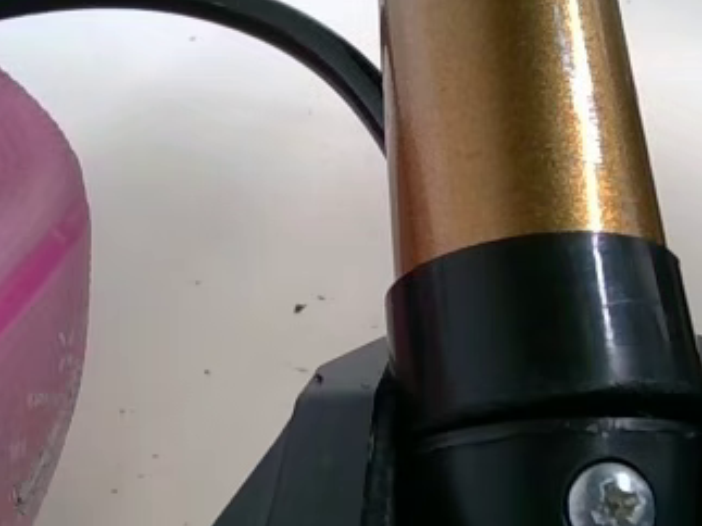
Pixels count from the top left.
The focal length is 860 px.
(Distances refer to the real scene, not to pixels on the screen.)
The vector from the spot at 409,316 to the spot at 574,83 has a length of 2.7 cm.
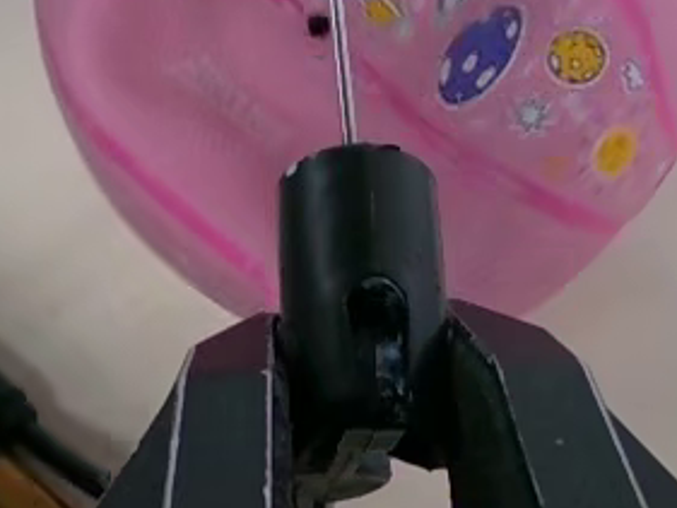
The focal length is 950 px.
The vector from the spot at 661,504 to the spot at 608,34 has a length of 14.2 cm.
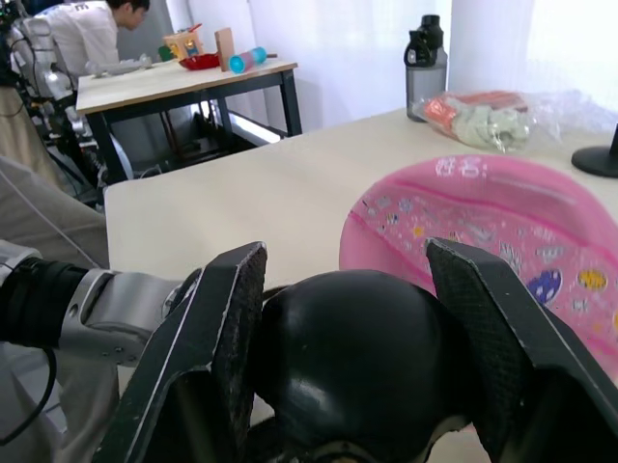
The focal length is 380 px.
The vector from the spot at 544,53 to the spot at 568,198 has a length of 65.9 cm.
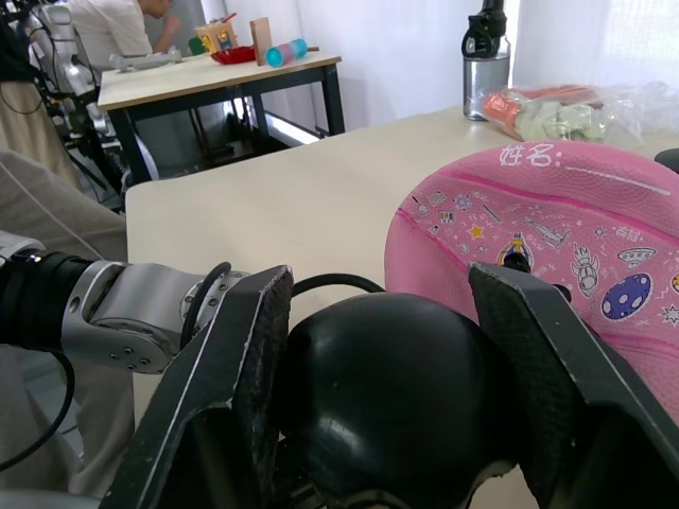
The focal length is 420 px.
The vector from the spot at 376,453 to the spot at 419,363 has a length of 1.6 cm.
